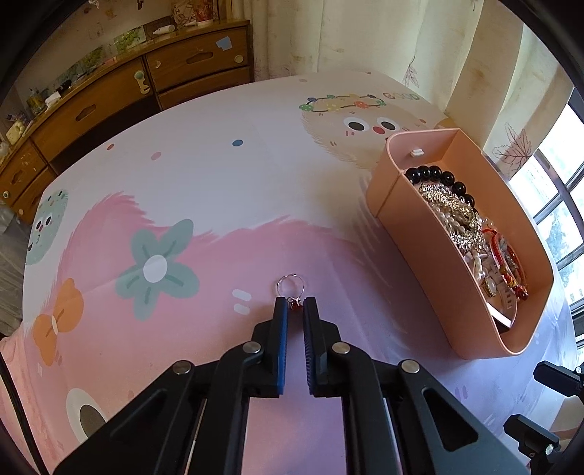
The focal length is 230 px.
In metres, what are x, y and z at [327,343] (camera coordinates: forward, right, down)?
(0.083, 0.015, 0.038)

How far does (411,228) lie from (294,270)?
0.080m

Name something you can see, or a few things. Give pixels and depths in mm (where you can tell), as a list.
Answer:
- ring [291,288]
- pink mat [204,189]: 169 mm

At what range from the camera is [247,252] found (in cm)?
14.6

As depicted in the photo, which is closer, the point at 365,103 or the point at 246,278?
the point at 246,278

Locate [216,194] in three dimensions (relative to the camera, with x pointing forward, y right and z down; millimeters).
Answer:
(167, -58, -42)

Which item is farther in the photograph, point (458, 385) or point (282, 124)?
point (282, 124)

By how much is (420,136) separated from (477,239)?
0.309ft

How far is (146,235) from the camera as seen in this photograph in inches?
5.90

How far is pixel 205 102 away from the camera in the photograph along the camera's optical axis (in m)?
0.239

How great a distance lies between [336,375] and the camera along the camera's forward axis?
6.9cm

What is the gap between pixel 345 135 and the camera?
8.04 inches

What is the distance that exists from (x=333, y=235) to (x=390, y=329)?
0.073m

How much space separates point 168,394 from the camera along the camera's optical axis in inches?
2.05

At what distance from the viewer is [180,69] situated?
475 millimetres

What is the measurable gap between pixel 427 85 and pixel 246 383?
0.450 metres

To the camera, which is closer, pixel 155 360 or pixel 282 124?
pixel 155 360

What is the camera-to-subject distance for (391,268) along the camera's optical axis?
14.2 centimetres
